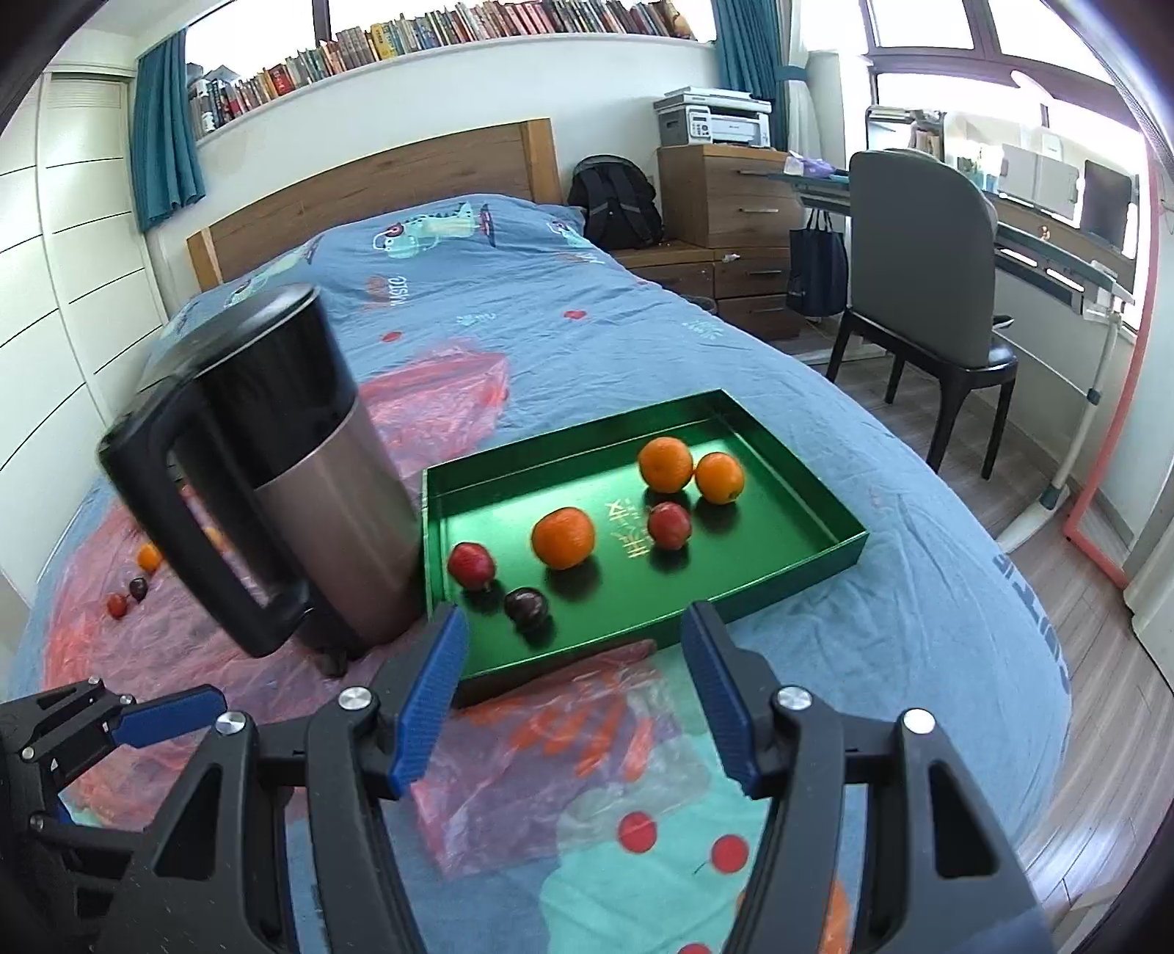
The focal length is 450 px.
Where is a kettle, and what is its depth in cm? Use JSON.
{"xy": [254, 405], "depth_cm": 17.8}
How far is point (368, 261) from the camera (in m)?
1.047
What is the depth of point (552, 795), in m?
0.196
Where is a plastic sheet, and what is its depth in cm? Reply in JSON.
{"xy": [540, 770], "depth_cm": 20.6}
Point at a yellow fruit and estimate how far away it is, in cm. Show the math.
Pixel: (666, 461)
Edge pixels: (646, 444), (686, 484)
Size in the image = √((686 - 646)² + (484 - 444)²) = 57 px
Real size ≈ 4.5 cm
Distance from the camera = focal length × real size / size in the image = 450 × 4.5 / 57 = 35.5 cm
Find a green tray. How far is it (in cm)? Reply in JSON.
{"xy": [789, 534], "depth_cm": 31.5}
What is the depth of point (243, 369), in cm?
16.6
